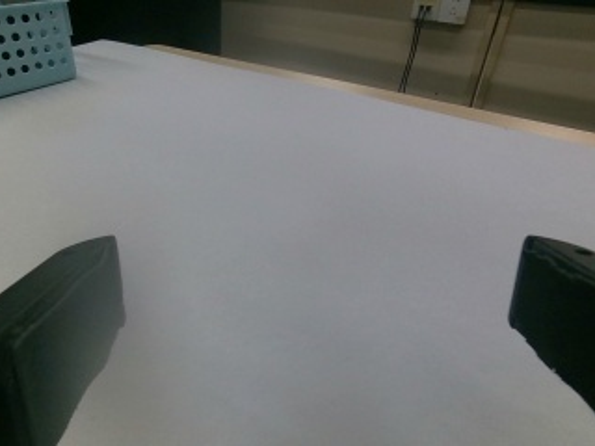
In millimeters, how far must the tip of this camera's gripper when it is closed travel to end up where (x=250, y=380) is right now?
81

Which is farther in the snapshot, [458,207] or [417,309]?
[458,207]

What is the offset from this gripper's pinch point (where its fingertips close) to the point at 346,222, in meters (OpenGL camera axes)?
(0.027, 0.007, -0.145)

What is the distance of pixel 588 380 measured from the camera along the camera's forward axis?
0.247ft

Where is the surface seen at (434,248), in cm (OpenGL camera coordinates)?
(8.0, -1.5, -24.2)

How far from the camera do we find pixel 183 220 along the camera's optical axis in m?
0.250

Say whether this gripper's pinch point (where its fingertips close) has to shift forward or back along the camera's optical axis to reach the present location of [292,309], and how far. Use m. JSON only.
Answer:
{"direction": "forward", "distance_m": 0.083}

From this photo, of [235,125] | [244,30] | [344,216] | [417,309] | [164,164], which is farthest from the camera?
[244,30]

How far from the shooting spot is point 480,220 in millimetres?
268

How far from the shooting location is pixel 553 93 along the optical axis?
1332 millimetres

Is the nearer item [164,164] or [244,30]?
[164,164]

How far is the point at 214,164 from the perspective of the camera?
0.309 meters

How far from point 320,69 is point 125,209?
1.487 metres

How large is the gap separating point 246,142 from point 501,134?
0.776 feet

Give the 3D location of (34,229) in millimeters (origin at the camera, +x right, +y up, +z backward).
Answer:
(-157, -4, -233)

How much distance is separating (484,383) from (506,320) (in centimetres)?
4.2

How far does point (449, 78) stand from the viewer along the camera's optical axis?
56.34 inches

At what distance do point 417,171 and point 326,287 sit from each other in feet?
0.496

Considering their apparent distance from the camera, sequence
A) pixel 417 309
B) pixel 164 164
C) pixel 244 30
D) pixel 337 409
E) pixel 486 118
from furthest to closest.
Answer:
pixel 244 30 > pixel 486 118 > pixel 164 164 > pixel 417 309 > pixel 337 409

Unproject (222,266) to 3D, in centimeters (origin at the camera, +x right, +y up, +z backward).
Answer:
(-4.1, -2.4, -21.8)

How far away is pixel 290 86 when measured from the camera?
1.542ft

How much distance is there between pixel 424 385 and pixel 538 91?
1.474 m

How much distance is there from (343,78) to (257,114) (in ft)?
4.218

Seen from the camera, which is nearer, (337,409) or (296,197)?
(337,409)

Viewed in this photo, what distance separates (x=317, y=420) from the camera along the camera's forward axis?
15.3 cm

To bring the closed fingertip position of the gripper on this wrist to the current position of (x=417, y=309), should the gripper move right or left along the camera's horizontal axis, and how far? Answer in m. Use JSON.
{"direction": "right", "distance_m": 0.055}

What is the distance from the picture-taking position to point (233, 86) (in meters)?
0.461
